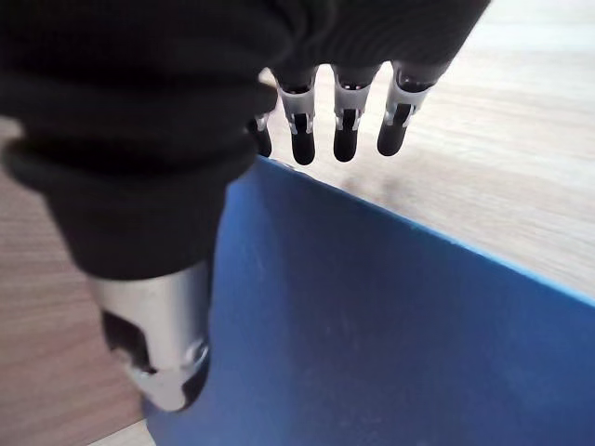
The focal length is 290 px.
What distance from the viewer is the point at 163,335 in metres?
0.07

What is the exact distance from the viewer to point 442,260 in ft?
0.32

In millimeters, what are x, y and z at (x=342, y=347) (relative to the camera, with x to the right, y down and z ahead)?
(25, 46, 123)

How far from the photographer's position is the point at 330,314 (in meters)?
0.12

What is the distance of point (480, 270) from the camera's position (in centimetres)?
9.0

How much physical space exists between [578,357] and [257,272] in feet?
0.38

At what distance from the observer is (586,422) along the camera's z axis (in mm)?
78

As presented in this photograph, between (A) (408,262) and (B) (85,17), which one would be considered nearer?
(B) (85,17)

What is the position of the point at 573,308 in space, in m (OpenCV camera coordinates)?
(0.078, 0.019, 0.078)

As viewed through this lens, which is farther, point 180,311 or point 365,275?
point 365,275

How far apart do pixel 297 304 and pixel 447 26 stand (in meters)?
0.11

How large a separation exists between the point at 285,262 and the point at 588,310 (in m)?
0.10

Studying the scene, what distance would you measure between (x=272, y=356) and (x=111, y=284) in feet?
0.34

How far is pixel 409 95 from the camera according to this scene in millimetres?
122

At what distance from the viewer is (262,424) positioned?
15.7 cm

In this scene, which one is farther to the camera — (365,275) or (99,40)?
(365,275)

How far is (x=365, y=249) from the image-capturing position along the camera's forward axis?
11.2 cm
